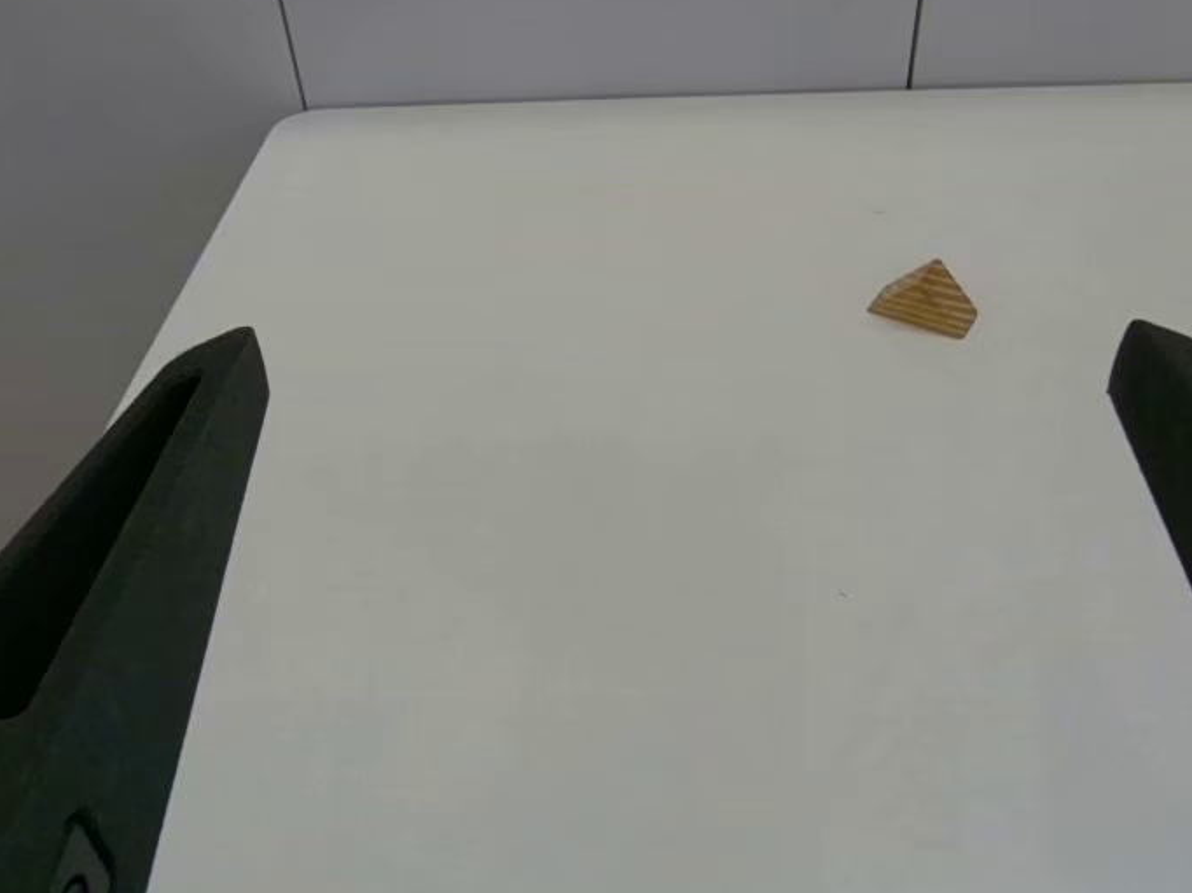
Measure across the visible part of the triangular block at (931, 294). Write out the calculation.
Actual span ≈ 4.1 cm
Edge pixels: (891, 282), (975, 307)
Span in pixels = √((975 - 891)² + (307 - 282)²) = 88 px
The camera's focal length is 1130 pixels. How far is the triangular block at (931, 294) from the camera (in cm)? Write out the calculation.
Depth = focal length · actual span / span in pixels = 1130 · 4.1 / 88 = 52.6 cm
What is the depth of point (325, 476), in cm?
46.8
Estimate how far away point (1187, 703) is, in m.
0.37
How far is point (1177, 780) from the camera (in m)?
0.35
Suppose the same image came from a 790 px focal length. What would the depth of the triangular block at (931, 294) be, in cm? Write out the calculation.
Depth = focal length · actual span / span in pixels = 790 · 4.1 / 88 = 36.8 cm
